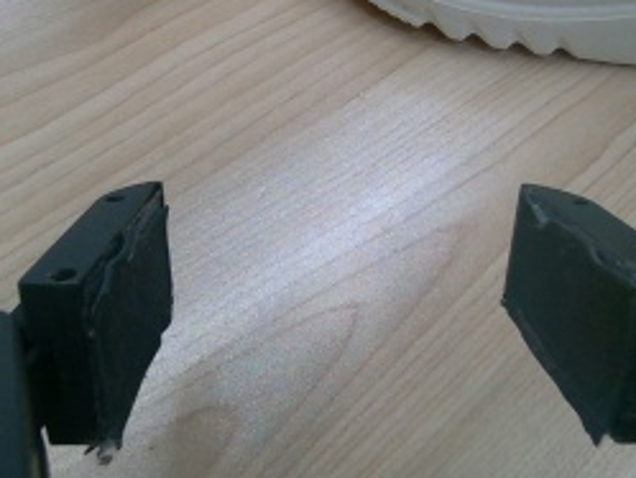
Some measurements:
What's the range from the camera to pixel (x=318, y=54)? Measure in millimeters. ~187 mm.
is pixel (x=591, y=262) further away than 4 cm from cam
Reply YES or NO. YES.
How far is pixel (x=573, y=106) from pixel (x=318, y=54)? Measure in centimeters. ~8.8 cm.
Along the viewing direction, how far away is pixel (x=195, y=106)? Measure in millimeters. ~170 mm.
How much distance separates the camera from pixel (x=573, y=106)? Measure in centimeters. ~18.7 cm.
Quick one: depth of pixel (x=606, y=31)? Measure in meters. ~0.192 m.
